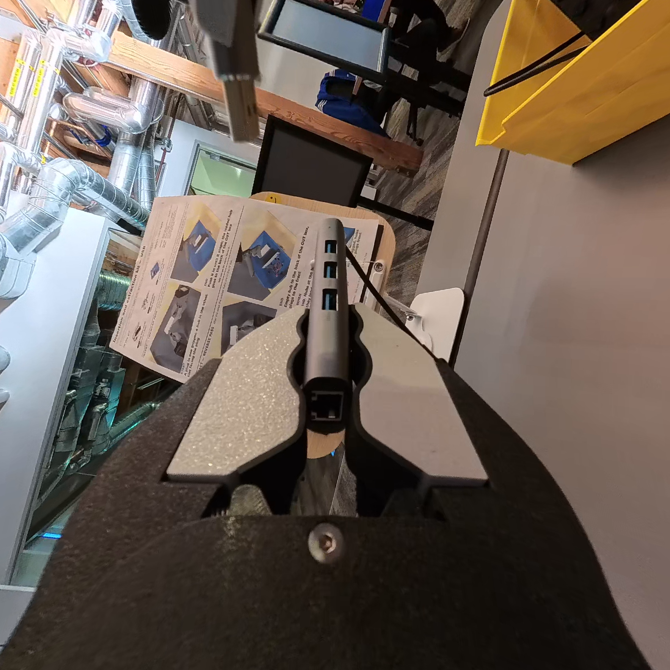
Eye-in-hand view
Query: which one closer to camera, the surface at <490, 30> or the surface at <137, 510>?
Result: The surface at <137, 510>.
Query: Work out how far the surface at <98, 195> is from the camera's viewpoint. A rough figure will do.
Result: 2.4 m.
Query: Which has the larger depth value, the surface at <184, 46> or the surface at <196, 232>?
Result: The surface at <184, 46>.
